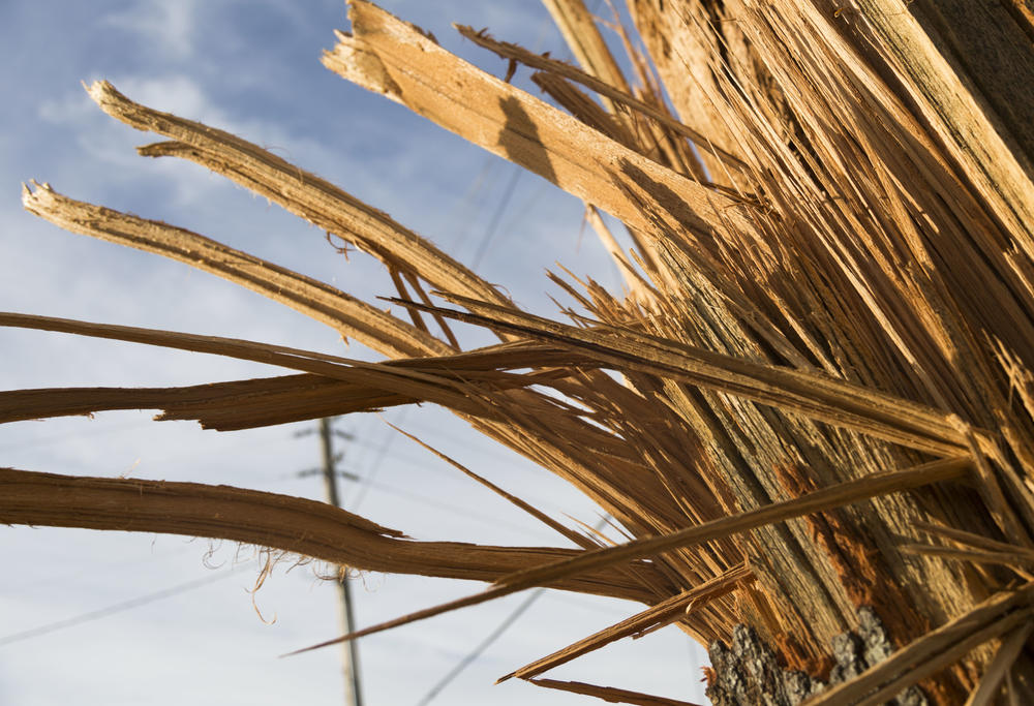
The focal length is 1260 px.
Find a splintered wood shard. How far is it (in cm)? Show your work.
Pixel: (735, 378)
Opposite edges: (392, 300), (963, 436)
Size in pixels = sqrt((963 - 392)**2 + (436 - 300)**2) = 587 px
Actual size ~ 40.0 cm
Distance = focal length * actual size / size in pixels = 1260 * 40.0 / 587 = 85.9 cm
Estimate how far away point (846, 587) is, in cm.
86.7
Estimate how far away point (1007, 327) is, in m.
0.916
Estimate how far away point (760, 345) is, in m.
0.952
